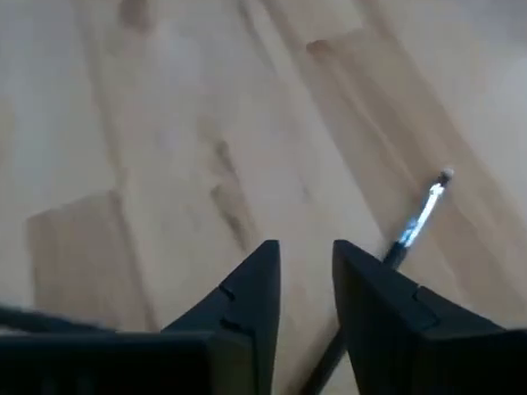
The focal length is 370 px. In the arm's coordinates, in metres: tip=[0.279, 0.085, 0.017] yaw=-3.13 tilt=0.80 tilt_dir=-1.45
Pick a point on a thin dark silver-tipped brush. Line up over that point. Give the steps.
Thin dark silver-tipped brush: pixel (414, 227)
Spot straight below the gripper: (314, 278)
Offset right in the picture ≈ 0.039 m
Offset up in the picture ≈ 0.021 m
Picture right, in the arm's axes = (cos(yaw), sin(yaw)) = (cos(-3.13), sin(-3.13)) = (-1.000, -0.012)
Picture up, in the arm's axes = (-sin(yaw), cos(yaw)) = (0.012, -1.000)
Move = offset right × picture right + offset up × picture up = 0.039 × (-1.000, -0.012) + 0.021 × (0.012, -1.000) = (-0.039, -0.021) m
Goal = tip + move = (0.279, 0.085) + (-0.039, -0.021) = (0.240, 0.064) m
Distance to move = √((-0.039)² + (-0.021)²) = 0.044 m
Lined up before the move (within 0.02 m)? 0.044 ≥ 0.02, so no
